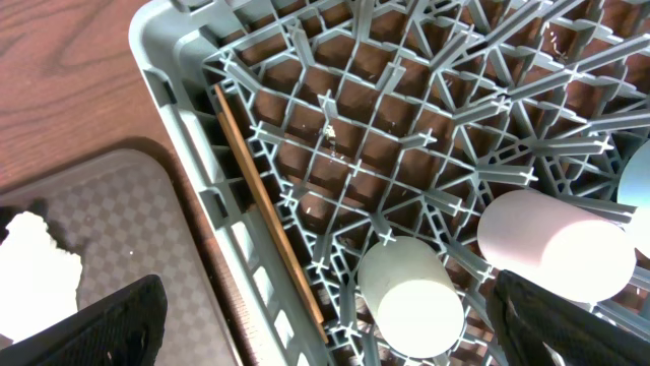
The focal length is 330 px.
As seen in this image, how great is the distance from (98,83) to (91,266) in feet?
0.63

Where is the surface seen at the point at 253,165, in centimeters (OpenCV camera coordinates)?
(-6.4, -1.5, 31.0)

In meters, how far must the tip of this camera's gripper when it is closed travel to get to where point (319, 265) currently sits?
0.21

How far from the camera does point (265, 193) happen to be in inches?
12.23

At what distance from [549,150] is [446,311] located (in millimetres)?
170

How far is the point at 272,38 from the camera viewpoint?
0.32 metres

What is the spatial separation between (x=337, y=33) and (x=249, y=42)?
3.30 inches

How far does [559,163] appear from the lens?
294 mm

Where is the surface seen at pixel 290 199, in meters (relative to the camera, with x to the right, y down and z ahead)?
(-0.029, 0.017, 0.308)

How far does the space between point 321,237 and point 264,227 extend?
2.15 inches

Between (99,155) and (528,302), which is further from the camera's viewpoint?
(99,155)

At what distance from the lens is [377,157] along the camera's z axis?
0.32 metres

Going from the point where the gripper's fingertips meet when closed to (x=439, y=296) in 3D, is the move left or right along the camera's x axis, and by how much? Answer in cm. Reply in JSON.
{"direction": "right", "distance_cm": 7.8}

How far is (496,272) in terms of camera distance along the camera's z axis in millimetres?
309

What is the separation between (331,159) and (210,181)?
118 mm

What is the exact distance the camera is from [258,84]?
0.30 meters

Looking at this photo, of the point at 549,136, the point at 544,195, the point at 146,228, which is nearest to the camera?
the point at 544,195

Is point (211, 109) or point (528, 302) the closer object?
point (528, 302)

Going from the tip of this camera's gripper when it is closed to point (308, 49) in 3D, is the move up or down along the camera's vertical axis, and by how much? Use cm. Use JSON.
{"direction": "up", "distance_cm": 14.7}

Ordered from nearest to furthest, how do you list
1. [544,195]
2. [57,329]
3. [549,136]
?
[57,329] → [544,195] → [549,136]

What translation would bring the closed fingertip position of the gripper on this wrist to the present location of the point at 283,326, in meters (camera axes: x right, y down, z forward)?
(-0.029, 0.078, 0.161)

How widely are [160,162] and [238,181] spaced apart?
3.94 inches

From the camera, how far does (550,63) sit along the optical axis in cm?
29.1

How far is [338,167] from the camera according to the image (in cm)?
32.3

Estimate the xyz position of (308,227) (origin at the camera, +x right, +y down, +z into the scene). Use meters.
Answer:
(-0.014, 0.045, 0.326)

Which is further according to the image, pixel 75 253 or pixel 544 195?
pixel 75 253

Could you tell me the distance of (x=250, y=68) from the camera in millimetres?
315
